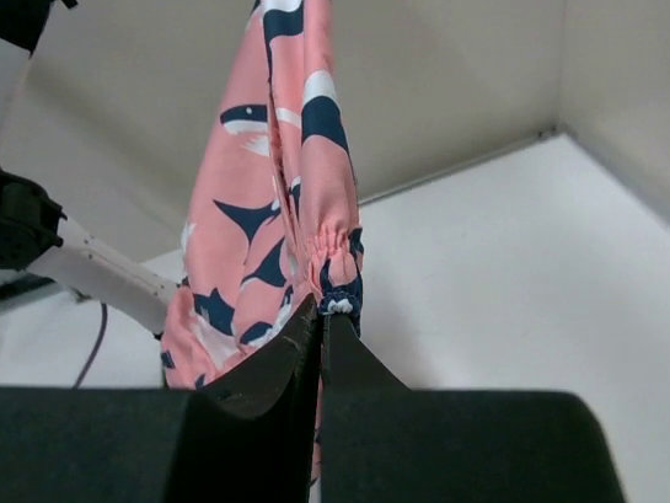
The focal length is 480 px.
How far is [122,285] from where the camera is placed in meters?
0.61

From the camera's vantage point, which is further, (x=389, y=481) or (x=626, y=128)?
(x=626, y=128)

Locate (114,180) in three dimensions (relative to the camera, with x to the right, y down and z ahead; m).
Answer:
(-0.388, -0.126, 0.852)

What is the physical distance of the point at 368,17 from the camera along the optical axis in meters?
0.76

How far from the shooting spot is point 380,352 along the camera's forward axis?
718 mm

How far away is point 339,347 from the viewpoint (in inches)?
3.94

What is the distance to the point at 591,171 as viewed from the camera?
841 mm

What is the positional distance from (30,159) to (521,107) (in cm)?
89.9

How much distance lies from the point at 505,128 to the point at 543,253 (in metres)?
0.34

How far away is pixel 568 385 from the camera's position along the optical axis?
0.61 m

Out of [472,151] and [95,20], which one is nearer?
[95,20]

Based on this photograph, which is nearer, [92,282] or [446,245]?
[92,282]

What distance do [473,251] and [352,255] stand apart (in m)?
0.68

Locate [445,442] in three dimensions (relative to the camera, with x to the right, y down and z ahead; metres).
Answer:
(0.007, 0.013, 0.032)

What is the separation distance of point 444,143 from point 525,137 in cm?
18.6

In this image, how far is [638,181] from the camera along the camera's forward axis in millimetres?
789

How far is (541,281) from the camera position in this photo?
0.72 metres

